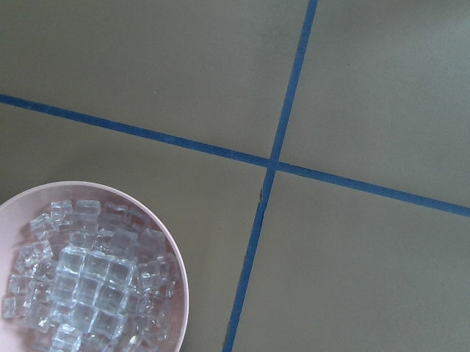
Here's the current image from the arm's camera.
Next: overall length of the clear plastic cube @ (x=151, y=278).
The true length of the clear plastic cube @ (x=151, y=278), not its pixel size, is 27 mm.
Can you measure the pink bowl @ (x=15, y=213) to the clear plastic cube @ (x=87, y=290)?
Between the pink bowl @ (x=15, y=213) and the clear plastic cube @ (x=87, y=290), the distance is 96 mm.
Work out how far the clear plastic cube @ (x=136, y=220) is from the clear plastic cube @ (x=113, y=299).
From the clear plastic cube @ (x=136, y=220) to the clear plastic cube @ (x=113, y=299) it is 77 mm.
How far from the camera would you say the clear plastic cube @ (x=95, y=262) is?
Seen from the camera, the clear plastic cube @ (x=95, y=262) lies at a depth of 326 mm.
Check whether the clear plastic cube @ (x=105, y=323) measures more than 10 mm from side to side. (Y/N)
Y
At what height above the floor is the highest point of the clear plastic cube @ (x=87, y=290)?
The top of the clear plastic cube @ (x=87, y=290) is 58 mm above the floor.
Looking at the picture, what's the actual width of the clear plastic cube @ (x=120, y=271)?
For the clear plastic cube @ (x=120, y=271), the width is 25 mm.
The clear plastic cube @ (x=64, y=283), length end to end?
The longest visible dimension of the clear plastic cube @ (x=64, y=283) is 30 mm.
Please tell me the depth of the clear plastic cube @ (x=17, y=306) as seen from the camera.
From where the picture was taken, the clear plastic cube @ (x=17, y=306) is about 329 mm away.
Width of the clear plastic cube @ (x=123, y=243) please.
The clear plastic cube @ (x=123, y=243) is approximately 25 mm in width.
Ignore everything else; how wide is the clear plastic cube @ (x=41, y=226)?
To grasp the clear plastic cube @ (x=41, y=226), the gripper must open about 22 mm.
